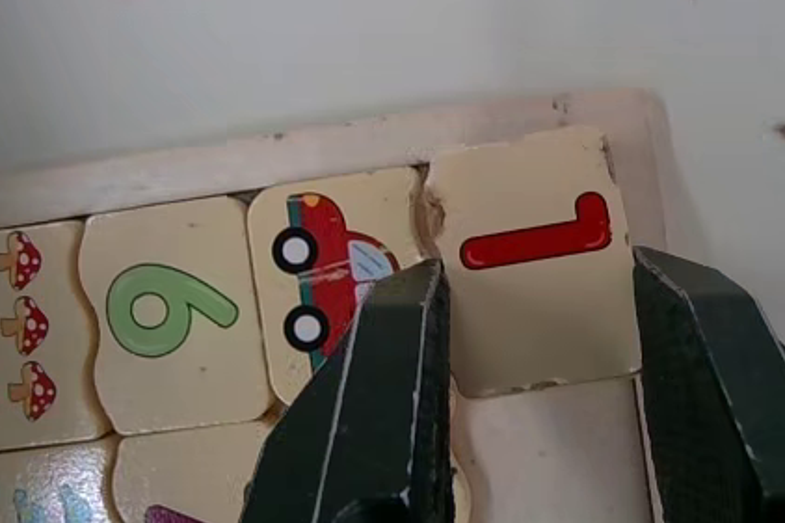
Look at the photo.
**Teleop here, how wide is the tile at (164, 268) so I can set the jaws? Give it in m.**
about 0.026 metres

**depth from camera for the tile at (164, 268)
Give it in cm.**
about 11.5 centimetres

